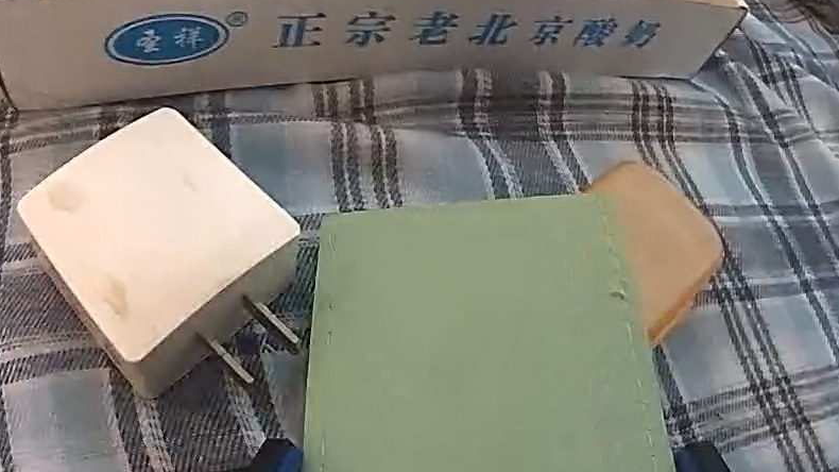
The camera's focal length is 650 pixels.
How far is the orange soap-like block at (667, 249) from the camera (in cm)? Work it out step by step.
Real span ≈ 4.3 cm
Endpoints: (630, 162), (692, 308)
Span in the image = √((692 - 630)² + (308 - 162)²) = 159 px
Distance from the camera = focal length × real span / span in the image = 650 × 4.3 / 159 = 17.6 cm
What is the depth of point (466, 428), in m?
0.116
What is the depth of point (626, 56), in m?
0.213
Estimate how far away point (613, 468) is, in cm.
11.1
